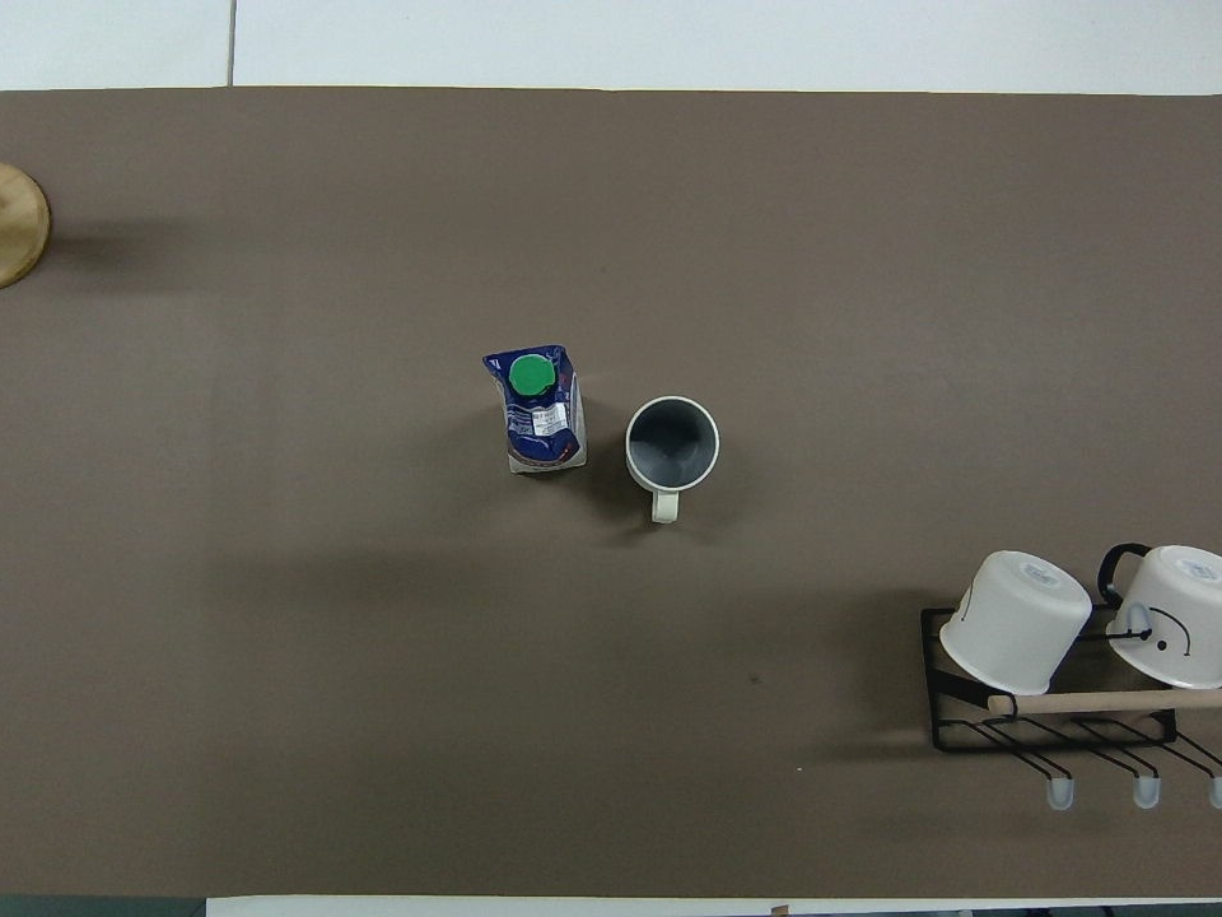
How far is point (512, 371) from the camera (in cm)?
67.7
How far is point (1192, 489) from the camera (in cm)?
84.9
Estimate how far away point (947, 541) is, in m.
0.847
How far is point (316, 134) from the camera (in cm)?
89.2
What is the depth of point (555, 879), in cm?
81.4
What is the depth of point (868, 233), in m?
0.881
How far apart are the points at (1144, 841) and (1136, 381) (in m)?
0.437
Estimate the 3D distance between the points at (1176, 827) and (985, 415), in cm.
42.1
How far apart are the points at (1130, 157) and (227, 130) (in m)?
0.920
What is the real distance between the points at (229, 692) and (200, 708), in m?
0.028
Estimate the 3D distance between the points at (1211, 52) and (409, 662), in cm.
103.4
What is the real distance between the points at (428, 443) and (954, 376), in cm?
52.4
